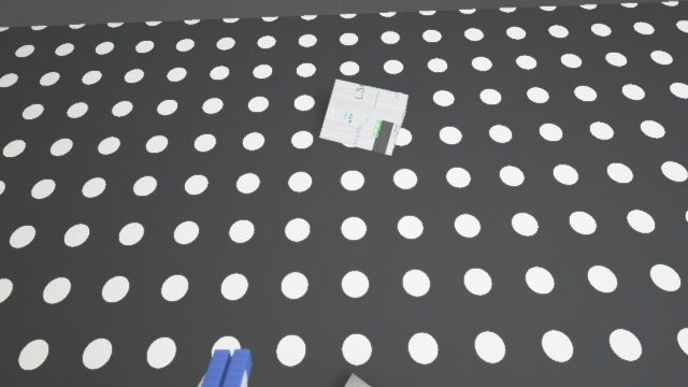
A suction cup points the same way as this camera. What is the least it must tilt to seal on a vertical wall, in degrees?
60

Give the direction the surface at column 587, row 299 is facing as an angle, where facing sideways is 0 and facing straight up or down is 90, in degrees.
90

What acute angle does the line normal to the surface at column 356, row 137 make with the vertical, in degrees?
26

